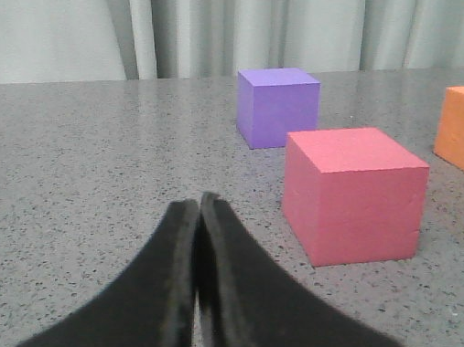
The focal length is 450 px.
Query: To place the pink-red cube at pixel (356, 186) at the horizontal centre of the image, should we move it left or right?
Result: Left.
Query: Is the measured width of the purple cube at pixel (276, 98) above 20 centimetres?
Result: No.
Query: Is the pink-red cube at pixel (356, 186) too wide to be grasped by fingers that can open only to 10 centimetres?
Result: No.
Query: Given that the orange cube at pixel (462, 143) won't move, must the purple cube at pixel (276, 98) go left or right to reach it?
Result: Right.
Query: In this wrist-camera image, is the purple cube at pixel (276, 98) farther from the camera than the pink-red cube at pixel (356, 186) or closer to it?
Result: Farther.
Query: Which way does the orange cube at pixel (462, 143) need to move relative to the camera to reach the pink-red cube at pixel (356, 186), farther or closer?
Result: Closer.
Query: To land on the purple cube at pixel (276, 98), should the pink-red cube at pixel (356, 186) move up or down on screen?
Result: Up.
